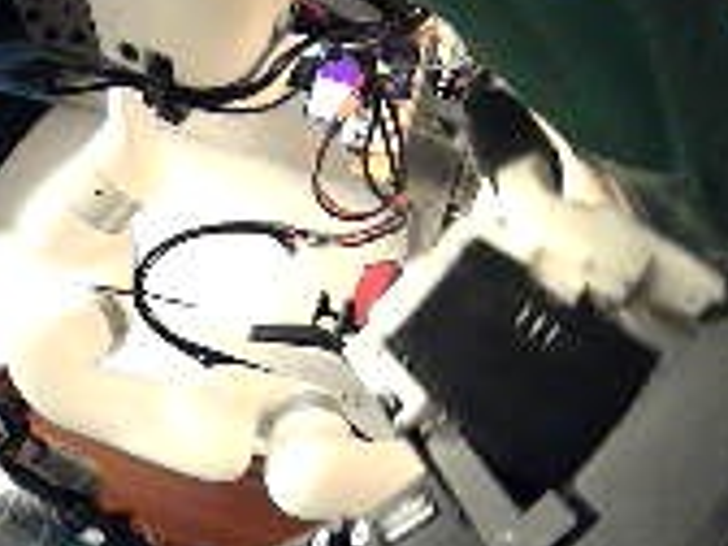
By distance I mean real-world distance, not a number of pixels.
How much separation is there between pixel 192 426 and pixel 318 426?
0.143 meters

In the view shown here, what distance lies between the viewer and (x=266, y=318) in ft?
7.392

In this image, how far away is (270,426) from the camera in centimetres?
39.8

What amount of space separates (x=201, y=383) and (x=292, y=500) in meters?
0.176

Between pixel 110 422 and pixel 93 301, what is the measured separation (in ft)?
0.483

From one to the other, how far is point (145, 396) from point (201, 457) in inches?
3.83

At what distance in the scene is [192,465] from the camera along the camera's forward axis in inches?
13.22

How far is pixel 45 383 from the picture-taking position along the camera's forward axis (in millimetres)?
248

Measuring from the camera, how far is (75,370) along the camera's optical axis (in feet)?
0.910

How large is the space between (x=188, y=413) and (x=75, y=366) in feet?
0.465

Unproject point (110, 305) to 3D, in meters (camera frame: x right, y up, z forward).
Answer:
(-0.300, -0.054, 0.329)

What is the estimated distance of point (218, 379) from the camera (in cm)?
39.5

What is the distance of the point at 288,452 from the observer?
326 mm

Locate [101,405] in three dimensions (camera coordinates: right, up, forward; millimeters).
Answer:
(-276, -167, 290)

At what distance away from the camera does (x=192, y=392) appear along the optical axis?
0.360m

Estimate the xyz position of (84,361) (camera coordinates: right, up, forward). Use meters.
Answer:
(-0.303, -0.120, 0.290)

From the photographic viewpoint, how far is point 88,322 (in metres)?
0.300
